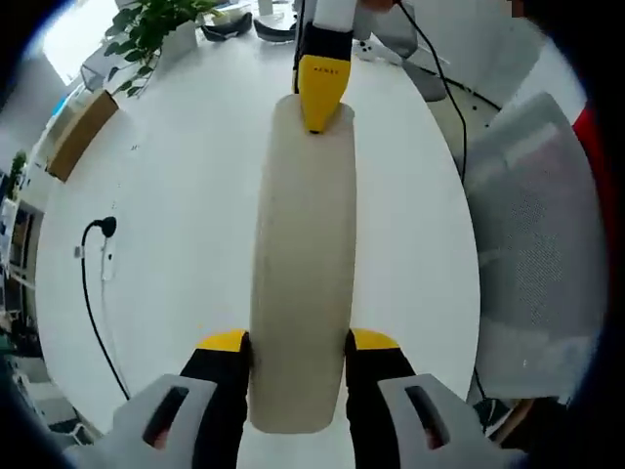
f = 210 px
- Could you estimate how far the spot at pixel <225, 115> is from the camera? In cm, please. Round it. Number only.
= 29
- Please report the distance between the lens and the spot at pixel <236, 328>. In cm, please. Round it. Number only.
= 21
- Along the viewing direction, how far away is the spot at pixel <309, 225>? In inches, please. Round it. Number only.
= 4
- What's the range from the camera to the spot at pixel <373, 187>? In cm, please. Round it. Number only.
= 26
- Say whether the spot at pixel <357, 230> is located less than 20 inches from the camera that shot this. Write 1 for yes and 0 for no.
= 1
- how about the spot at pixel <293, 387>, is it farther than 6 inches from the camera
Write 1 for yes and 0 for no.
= 0
